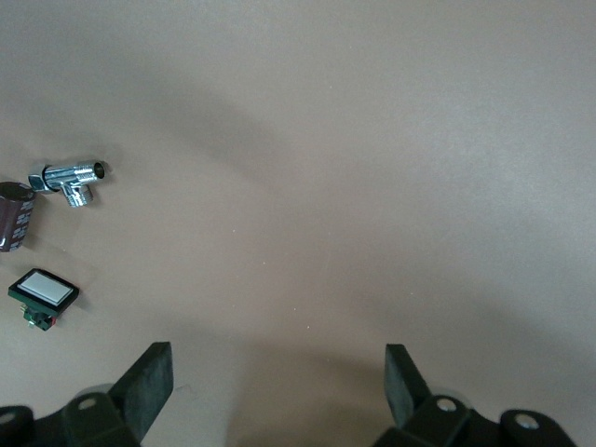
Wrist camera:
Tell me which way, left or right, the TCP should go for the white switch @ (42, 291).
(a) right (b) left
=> (b) left
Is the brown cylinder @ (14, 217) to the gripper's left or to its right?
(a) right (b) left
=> (b) left
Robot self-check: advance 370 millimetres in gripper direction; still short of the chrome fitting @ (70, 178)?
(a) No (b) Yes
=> (a) No
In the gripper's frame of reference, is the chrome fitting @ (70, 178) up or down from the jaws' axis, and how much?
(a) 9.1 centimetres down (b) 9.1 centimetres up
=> (b) 9.1 centimetres up
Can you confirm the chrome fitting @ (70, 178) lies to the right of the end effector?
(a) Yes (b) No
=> (b) No
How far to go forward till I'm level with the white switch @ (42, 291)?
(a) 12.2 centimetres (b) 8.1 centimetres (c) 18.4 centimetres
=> (c) 18.4 centimetres
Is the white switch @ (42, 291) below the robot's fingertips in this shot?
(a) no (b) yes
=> (a) no
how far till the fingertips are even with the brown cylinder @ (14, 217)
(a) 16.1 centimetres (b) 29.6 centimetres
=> (a) 16.1 centimetres
